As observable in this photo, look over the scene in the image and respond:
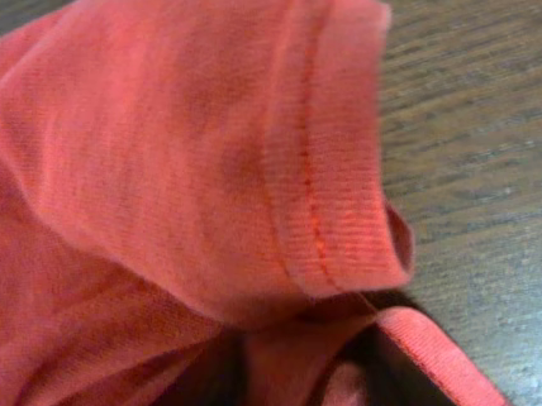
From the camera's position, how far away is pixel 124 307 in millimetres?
103

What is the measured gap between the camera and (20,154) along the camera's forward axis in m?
0.094

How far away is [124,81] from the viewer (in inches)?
3.29

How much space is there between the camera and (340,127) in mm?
71

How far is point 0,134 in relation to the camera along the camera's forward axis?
96 millimetres

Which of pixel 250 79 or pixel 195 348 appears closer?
pixel 250 79

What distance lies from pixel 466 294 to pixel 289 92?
64 mm

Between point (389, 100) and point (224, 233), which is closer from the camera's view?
point (224, 233)

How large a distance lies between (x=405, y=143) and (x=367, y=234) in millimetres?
36

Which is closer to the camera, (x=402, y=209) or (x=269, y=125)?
(x=269, y=125)

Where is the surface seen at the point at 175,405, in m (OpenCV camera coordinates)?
(-0.014, 0.029, 0.061)

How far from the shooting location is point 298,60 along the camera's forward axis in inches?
2.86

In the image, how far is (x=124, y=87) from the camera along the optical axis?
0.274ft

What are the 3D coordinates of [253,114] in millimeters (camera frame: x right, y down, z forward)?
(-3, -16, 74)

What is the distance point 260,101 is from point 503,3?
0.064 metres

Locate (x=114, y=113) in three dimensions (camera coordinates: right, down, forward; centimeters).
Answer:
(-3.1, -1.8, 8.4)

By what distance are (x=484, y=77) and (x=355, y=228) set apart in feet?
0.172

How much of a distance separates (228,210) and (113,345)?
5.5cm

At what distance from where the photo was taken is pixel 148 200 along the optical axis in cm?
8.0

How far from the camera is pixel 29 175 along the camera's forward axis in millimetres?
94

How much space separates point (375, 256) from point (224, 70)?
0.044 meters
